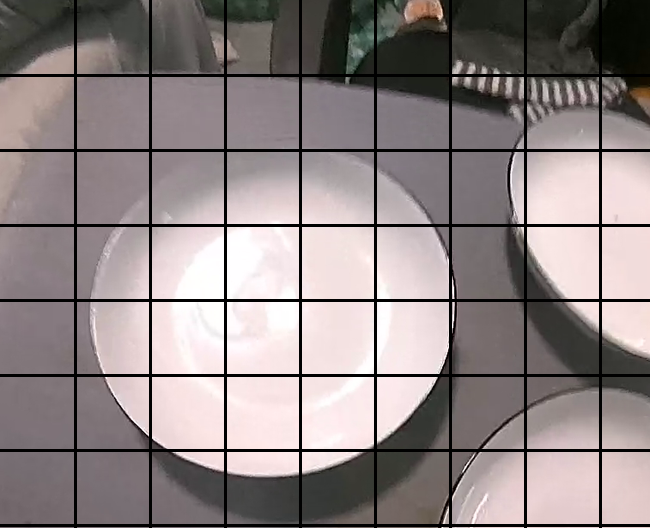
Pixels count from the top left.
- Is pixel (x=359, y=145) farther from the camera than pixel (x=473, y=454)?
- yes
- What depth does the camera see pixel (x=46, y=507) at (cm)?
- Its depth is about 18.7 cm.
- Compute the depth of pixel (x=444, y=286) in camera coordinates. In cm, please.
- I'd say 21.4 cm.
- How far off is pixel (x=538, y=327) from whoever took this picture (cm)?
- Its depth is about 22.9 cm.
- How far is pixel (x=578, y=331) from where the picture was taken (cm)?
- 22.9 cm from the camera.
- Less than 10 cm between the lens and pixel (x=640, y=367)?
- no
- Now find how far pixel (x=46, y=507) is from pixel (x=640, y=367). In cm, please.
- Close to 28.5 cm.
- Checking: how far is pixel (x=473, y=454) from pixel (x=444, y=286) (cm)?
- Best guess: 7.0 cm.
